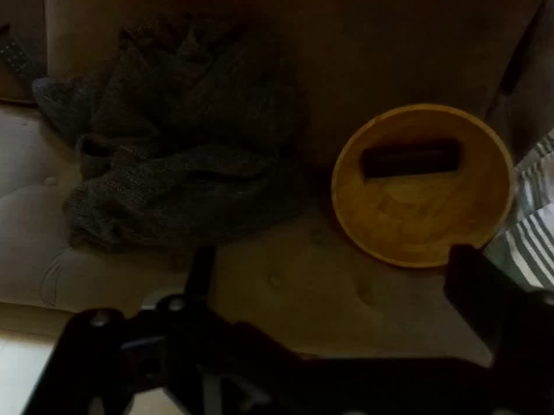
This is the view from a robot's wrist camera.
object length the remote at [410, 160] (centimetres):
16.8
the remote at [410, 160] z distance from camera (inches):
29.6
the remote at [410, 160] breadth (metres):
0.055
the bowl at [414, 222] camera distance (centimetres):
80.9
